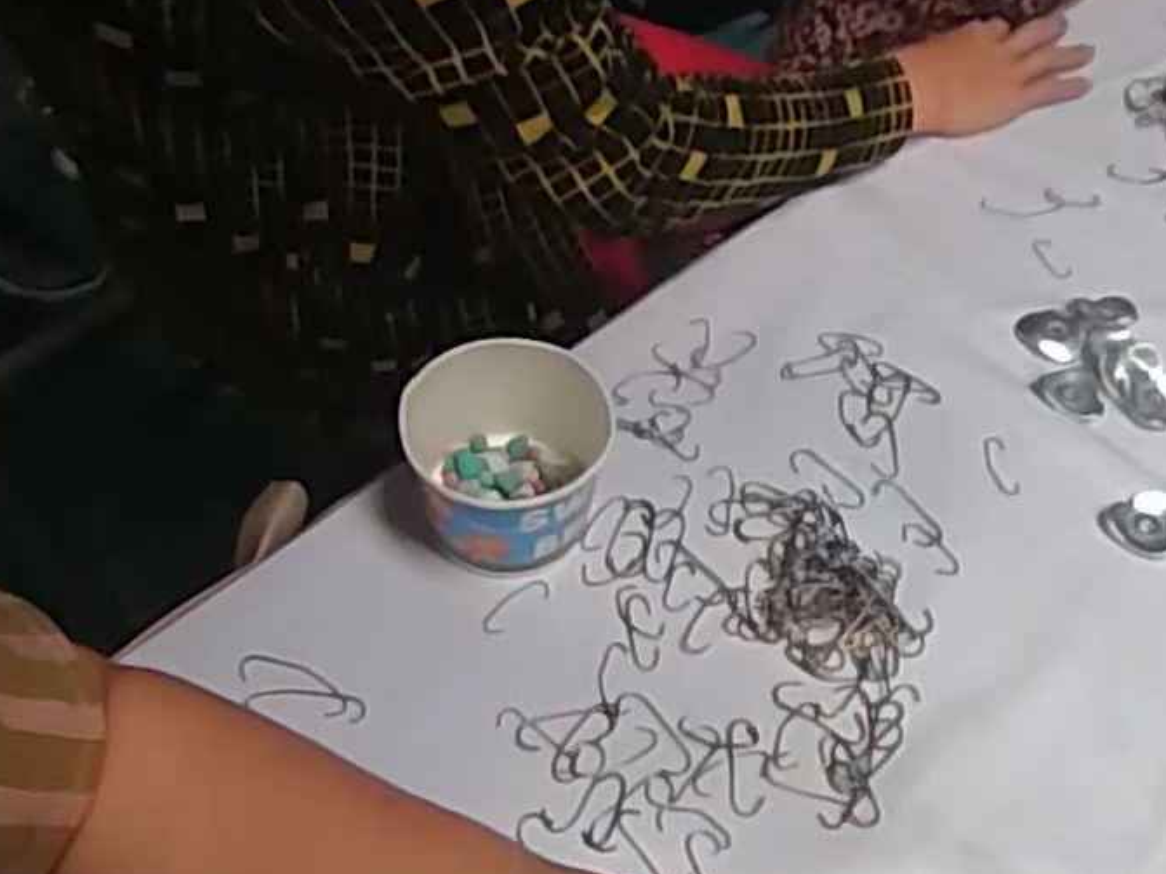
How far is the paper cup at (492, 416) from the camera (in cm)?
54.7
